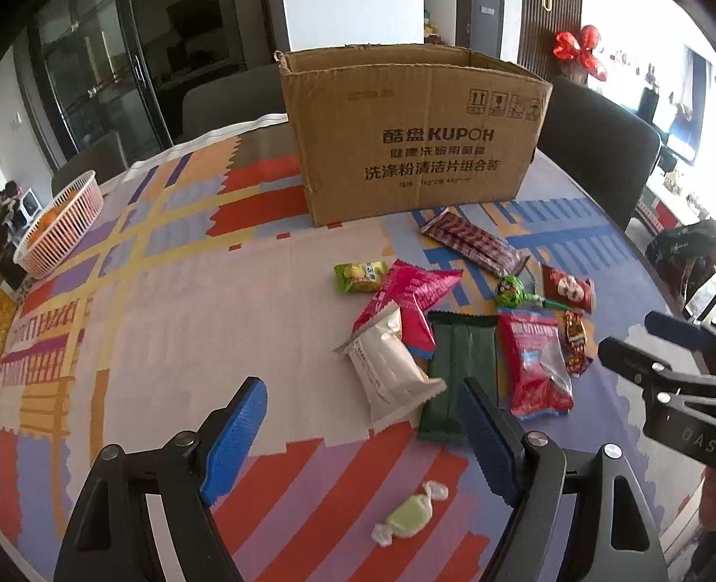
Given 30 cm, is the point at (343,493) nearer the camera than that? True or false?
True.
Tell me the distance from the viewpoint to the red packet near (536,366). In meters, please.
0.159 m.
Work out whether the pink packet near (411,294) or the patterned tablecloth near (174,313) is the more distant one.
The patterned tablecloth.
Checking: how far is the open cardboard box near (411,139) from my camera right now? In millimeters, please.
209 mm.
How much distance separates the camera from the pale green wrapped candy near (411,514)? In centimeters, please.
12.0 cm.
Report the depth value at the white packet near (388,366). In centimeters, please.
15.8 cm.
